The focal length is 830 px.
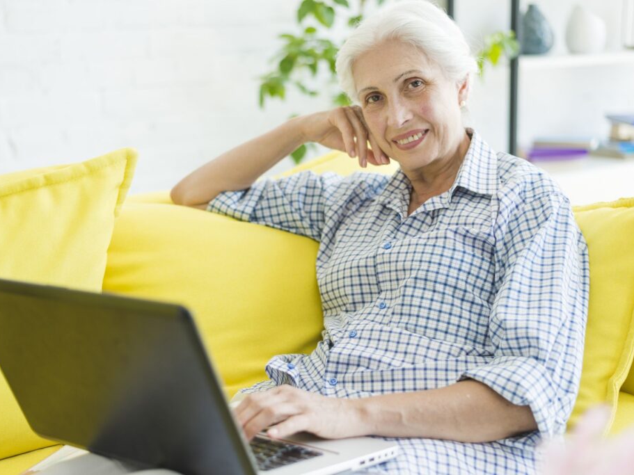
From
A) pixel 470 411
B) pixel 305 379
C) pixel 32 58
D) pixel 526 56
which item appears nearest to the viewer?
pixel 470 411

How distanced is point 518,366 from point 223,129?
5.91 ft

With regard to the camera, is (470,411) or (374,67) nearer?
(470,411)

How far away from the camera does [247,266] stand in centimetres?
162

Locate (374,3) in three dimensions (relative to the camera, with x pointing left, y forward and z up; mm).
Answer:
(-209, 3008, 846)

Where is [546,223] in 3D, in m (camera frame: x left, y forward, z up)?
(-0.37, 1.33, 0.02)

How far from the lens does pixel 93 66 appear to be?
8.26 feet

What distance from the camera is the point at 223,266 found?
5.27 ft

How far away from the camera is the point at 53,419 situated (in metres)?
1.04

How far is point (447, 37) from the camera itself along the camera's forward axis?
1513mm

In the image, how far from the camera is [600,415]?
471 millimetres

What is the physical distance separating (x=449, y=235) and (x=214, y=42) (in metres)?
1.54

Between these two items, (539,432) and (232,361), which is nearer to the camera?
(539,432)

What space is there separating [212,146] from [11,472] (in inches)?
62.9

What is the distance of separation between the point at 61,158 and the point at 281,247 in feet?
3.76

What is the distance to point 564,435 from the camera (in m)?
1.28

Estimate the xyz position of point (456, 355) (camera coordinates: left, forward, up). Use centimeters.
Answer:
(-23, 136, -19)

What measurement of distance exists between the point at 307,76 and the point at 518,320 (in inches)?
73.0

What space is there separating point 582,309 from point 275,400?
519 mm

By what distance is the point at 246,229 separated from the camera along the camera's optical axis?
1690mm

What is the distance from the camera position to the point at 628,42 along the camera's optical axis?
3647 mm

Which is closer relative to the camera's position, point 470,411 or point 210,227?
point 470,411

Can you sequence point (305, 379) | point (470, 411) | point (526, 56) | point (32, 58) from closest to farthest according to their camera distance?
point (470, 411) → point (305, 379) → point (32, 58) → point (526, 56)
